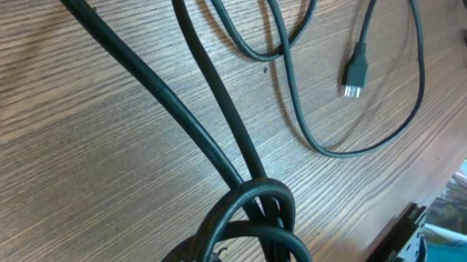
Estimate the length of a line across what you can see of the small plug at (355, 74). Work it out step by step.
Real size ≈ 5.2 cm
Edge pixels: (352, 97), (360, 42)
Apparent size = √((360 - 352)² + (97 - 42)²) = 56 px
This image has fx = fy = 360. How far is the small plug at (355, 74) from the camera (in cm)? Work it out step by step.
Distance from the camera = focal length · real size / apparent size = 360 · 5.2 / 56 = 33.4 cm
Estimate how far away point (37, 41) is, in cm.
16.4
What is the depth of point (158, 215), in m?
0.234
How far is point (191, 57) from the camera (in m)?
0.224
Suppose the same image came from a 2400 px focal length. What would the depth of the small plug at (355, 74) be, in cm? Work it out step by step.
Distance from the camera = focal length · real size / apparent size = 2400 · 5.2 / 56 = 222.9 cm
